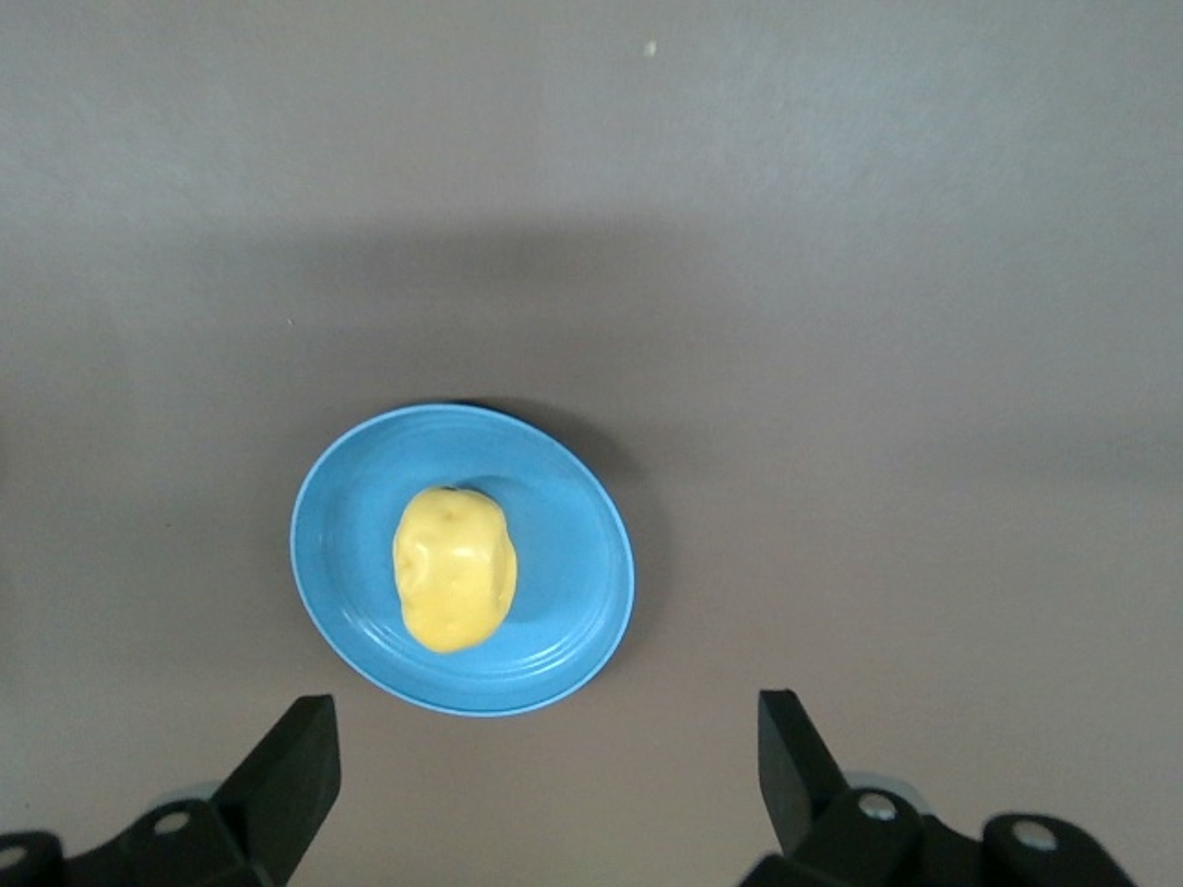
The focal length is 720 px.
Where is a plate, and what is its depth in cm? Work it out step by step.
Pixel: (564, 627)
Edges: (305, 481), (620, 638)
Span in pixels = √((620 − 305)² + (638 − 481)²) = 352 px
Physical span ≈ 20.1 cm
Distance = focal length × physical span ÷ span in pixels = 720 × 20.1 ÷ 352 = 41.1 cm
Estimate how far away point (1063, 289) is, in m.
0.35
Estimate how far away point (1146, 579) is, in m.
0.39
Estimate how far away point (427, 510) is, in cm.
38.4
